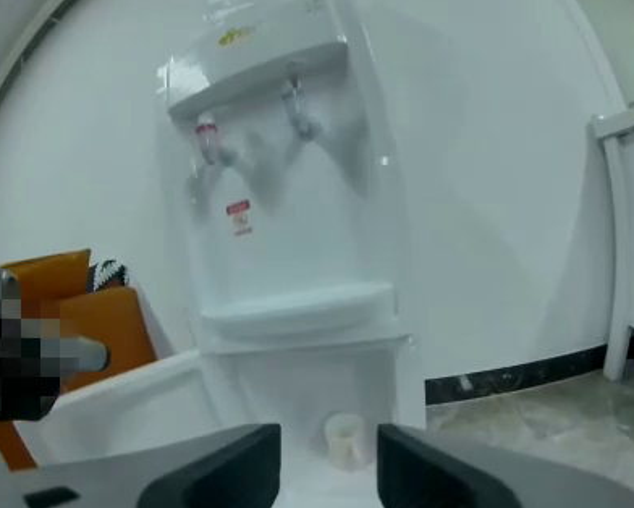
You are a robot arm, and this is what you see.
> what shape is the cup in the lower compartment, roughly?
roughly cylindrical
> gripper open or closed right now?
open
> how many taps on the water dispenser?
two
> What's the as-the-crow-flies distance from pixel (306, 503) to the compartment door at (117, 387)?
38.1 cm
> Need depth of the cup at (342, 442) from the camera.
37.4 cm
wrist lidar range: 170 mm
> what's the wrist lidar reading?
The wrist lidar reads 170 mm.
